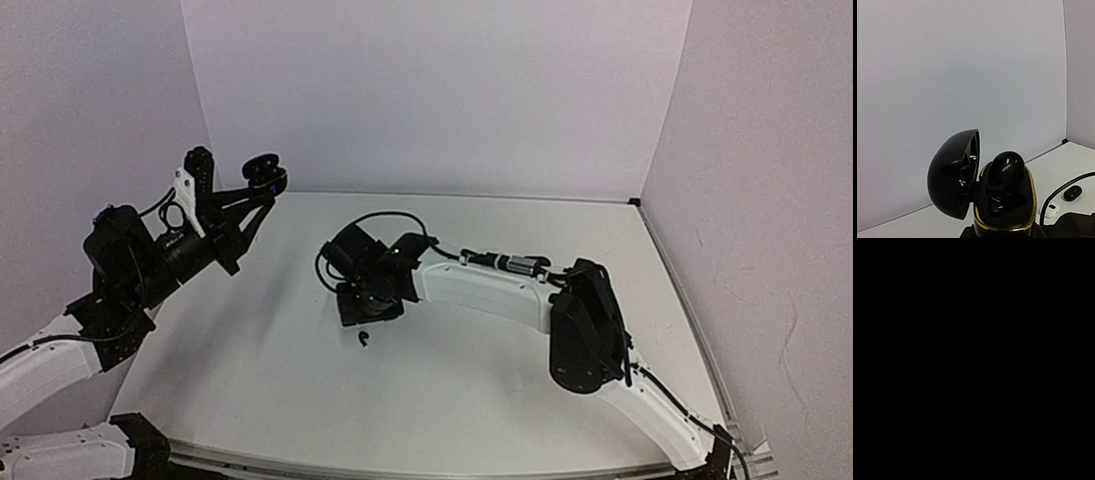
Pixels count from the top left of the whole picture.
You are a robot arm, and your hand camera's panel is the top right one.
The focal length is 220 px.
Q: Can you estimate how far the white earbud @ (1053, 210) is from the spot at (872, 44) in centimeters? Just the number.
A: 62.0
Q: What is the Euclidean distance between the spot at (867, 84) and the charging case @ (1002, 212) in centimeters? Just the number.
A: 52.7
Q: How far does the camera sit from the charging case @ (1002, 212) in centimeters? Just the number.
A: 7.3
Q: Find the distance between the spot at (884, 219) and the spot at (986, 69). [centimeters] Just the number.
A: 55.7
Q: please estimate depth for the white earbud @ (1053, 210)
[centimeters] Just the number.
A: 52.7
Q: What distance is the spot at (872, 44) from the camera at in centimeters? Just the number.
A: 49.1
